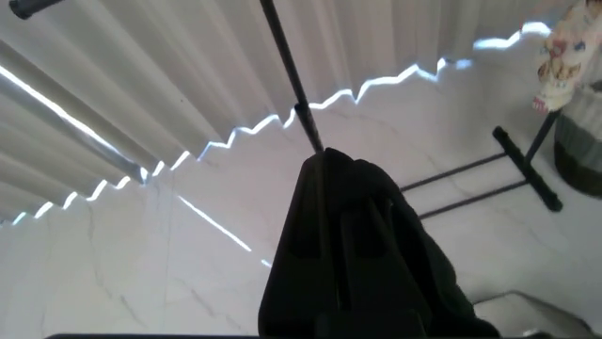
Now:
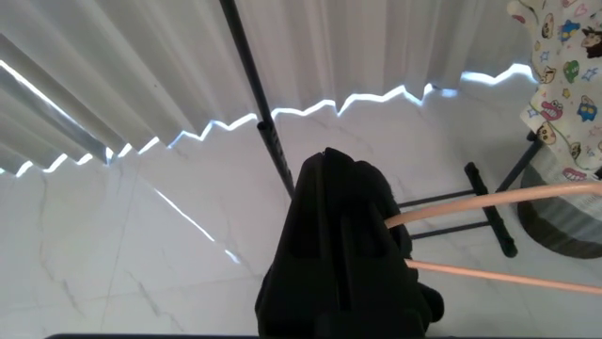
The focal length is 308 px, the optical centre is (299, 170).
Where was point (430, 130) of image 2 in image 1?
[450, 102]
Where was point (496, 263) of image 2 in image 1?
[541, 219]
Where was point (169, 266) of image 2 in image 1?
[217, 269]
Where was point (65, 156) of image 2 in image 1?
[105, 182]
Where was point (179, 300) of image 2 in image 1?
[231, 300]
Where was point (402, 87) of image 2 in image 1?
[415, 65]
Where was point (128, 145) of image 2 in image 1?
[161, 163]
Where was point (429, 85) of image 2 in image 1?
[442, 59]
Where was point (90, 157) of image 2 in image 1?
[128, 180]
